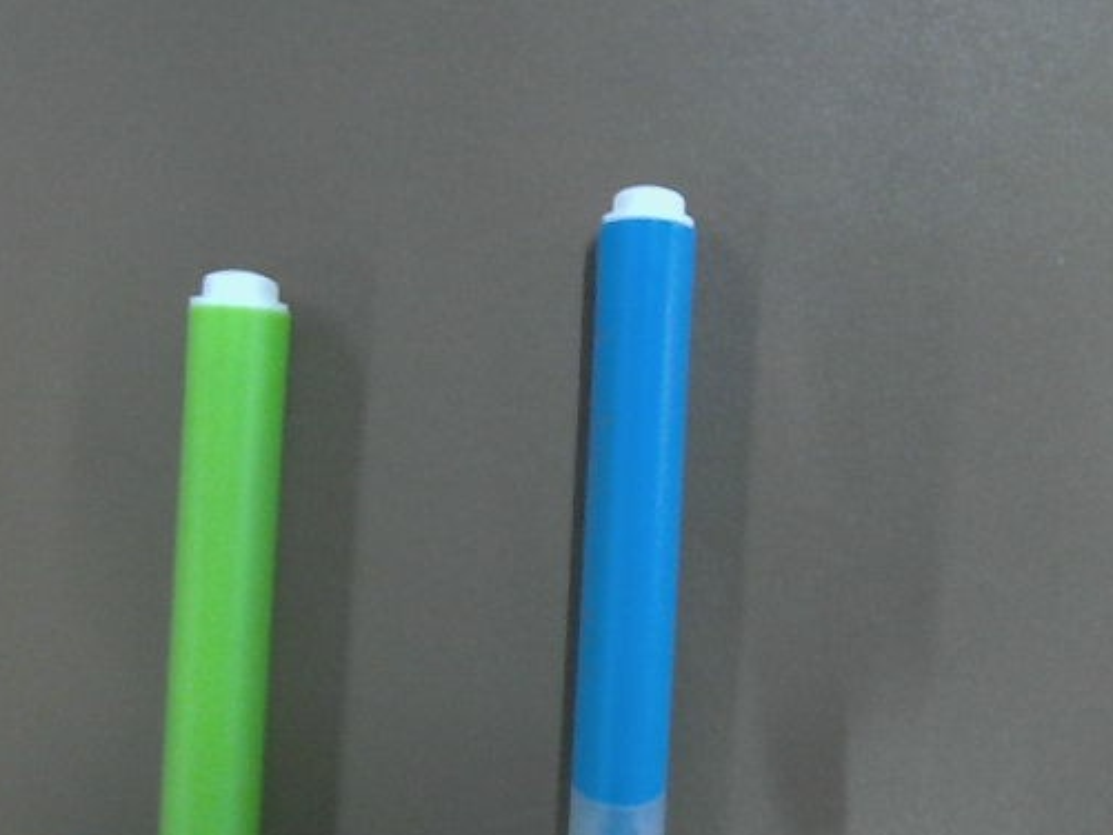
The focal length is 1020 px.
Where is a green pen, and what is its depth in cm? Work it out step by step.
Pixel: (227, 591)
Edge pixels: (174, 594), (272, 600)
Span in pixels = √((272 - 174)² + (600 - 594)²) = 98 px
Actual span ≈ 1.5 cm
Depth = focal length × actual span / span in pixels = 1020 × 1.5 / 98 = 15.6 cm
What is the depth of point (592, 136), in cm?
17.7
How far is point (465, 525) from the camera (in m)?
0.17
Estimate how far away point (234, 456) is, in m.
0.16
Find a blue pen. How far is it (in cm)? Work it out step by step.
Pixel: (640, 525)
Edge pixels: (583, 552), (679, 557)
Span in pixels = √((679 - 583)² + (557 - 552)²) = 96 px
Actual span ≈ 1.5 cm
Depth = focal length × actual span / span in pixels = 1020 × 1.5 / 96 = 15.9 cm
